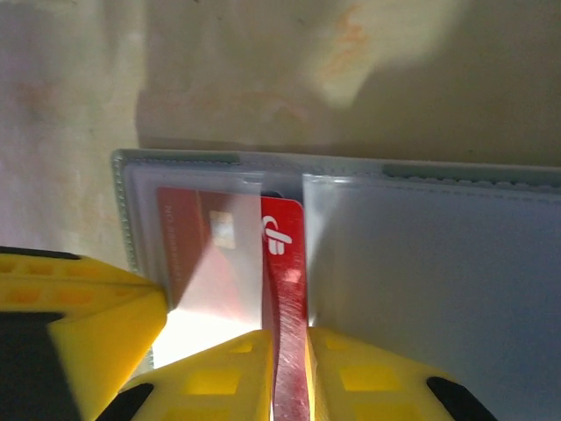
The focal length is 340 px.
- Find the distance between the red card located at (282, 254) and the camera. No need to be exact. Spell it out.
- Ninety-two millimetres.
- Less than 80 millimetres between the lens and the spot at pixel (82, 190)? (yes/no)
- No.
- I'm wondering how far the red card located at (282, 254) is from the spot at pixel (297, 394). No need to be exact. Spell it out.
- Forty-four millimetres.
- Can you tell how far the spot at pixel (185, 354) is from the camera? No need to be exact. Spell it out.
- One hundred thirty millimetres.
- Of the spot at pixel (31, 209) and the spot at pixel (297, 394), which is a longer way from the camera?
- The spot at pixel (31, 209).
